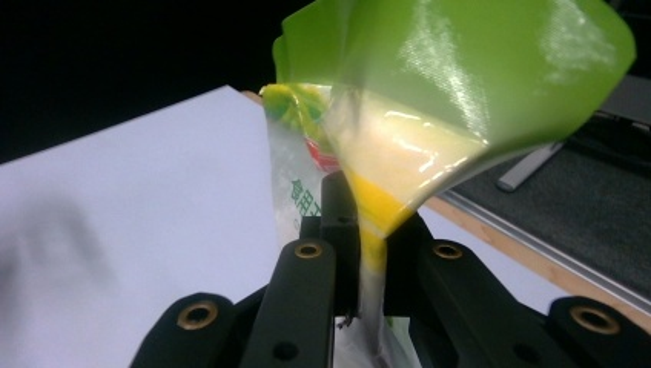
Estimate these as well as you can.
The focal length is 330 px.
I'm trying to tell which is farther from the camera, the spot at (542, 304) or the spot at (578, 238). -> the spot at (578, 238)
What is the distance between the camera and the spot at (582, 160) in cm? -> roughly 142.0 centimetres
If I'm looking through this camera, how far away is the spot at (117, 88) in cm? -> roughly 79.5 centimetres
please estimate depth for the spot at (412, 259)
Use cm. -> roughly 7.9 centimetres
